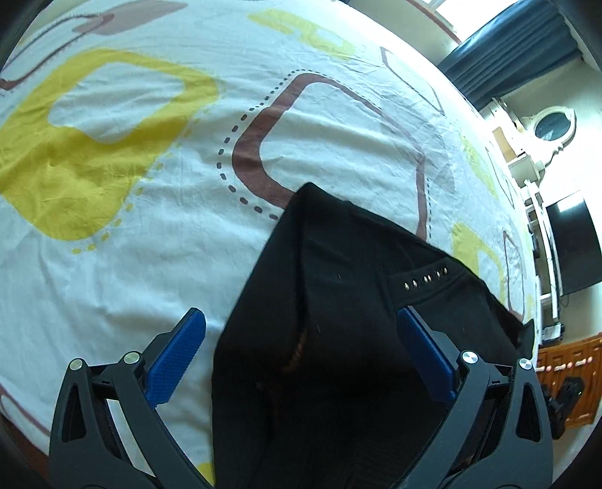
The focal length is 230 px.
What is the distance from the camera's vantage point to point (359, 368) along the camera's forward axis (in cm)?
12.5

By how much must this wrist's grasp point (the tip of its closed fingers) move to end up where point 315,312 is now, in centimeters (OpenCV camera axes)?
(0.9, 0.4, -0.3)

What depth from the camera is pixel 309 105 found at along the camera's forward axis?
19.7cm

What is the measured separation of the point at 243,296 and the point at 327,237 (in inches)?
2.63

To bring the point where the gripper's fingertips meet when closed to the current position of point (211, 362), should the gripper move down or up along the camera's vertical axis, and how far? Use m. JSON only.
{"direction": "down", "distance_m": 0.027}

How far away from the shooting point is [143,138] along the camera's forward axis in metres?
0.119

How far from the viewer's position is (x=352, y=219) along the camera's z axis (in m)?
0.167

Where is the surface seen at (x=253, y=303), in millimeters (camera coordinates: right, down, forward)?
(-25, 33, 121)

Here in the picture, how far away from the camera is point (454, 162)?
33.4 cm

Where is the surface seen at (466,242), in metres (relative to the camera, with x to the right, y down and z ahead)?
(0.227, 0.000, 0.258)

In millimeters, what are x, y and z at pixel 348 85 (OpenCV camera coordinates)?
(63, -205, 247)

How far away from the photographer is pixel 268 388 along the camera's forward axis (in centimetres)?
10.8

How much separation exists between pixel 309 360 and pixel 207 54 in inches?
11.25

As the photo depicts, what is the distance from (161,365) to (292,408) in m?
0.081

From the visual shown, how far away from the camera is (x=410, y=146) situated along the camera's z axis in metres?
0.258

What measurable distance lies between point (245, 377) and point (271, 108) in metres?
0.199

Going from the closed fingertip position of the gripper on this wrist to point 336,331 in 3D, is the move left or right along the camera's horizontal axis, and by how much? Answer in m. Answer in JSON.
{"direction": "right", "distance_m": 0.022}

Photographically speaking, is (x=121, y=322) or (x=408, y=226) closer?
(x=121, y=322)

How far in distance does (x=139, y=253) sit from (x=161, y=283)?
0.021 m

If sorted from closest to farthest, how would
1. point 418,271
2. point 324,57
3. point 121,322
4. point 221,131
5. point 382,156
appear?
point 121,322 → point 221,131 → point 418,271 → point 382,156 → point 324,57

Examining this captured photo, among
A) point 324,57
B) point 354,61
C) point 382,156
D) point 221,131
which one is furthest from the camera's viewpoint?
point 354,61

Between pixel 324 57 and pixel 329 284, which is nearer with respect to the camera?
pixel 329 284

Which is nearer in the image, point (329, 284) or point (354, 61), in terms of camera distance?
point (329, 284)

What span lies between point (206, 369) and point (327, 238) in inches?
4.28

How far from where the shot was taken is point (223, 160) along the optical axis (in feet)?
0.463

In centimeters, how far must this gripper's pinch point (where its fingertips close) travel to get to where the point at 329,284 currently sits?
2.2

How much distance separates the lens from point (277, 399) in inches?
4.22
